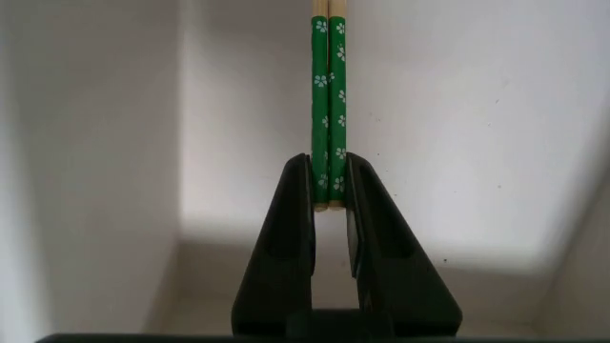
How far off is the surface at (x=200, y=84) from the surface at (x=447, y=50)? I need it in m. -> About 0.164 meters
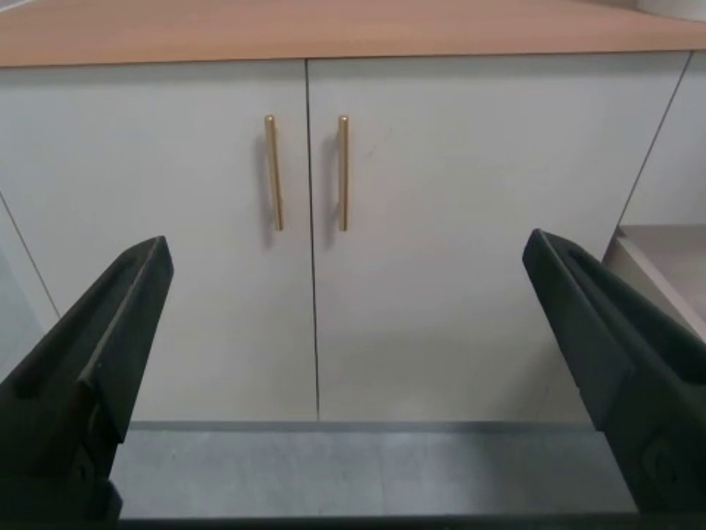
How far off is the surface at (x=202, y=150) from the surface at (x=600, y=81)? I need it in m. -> About 0.446 meters
